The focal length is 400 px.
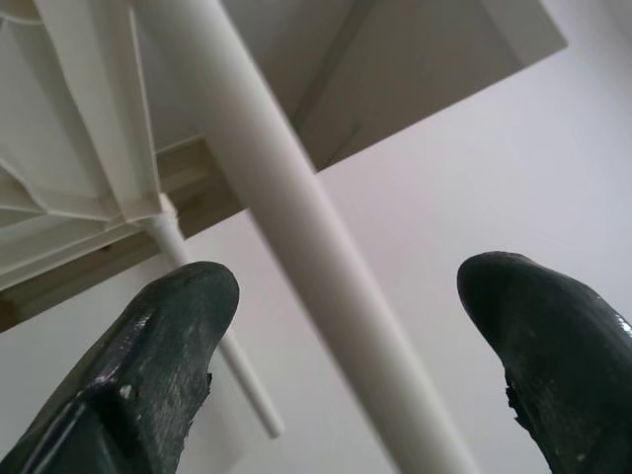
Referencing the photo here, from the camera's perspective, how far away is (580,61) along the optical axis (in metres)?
0.897

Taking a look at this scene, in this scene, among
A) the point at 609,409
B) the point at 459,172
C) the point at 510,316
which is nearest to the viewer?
the point at 609,409

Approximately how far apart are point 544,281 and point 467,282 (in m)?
0.025

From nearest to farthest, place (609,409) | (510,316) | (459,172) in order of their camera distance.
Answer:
(609,409)
(510,316)
(459,172)

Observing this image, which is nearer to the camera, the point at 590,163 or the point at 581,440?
the point at 581,440

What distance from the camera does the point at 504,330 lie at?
0.083 m

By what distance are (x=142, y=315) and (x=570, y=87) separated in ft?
3.399

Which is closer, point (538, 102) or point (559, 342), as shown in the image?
point (559, 342)

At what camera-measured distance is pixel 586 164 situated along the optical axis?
2.704 ft

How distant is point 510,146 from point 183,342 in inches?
33.92

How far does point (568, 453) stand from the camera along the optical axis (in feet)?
0.212

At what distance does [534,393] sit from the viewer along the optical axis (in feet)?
0.235

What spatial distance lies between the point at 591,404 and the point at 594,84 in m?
1.063

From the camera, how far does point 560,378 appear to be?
66 mm

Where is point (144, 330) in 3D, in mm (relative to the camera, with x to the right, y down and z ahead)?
(-27, 16, 64)

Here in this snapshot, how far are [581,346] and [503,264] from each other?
1.06 inches

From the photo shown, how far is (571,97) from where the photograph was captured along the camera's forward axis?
86.0 centimetres

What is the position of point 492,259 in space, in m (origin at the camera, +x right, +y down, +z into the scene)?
(0.041, 0.006, 0.093)

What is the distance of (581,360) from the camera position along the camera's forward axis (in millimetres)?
63

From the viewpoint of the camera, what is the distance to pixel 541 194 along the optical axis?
791 millimetres

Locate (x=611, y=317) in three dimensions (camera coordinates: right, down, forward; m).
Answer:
(0.047, 0.014, 0.065)

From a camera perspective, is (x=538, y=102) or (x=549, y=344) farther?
(x=538, y=102)

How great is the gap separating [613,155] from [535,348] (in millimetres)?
983
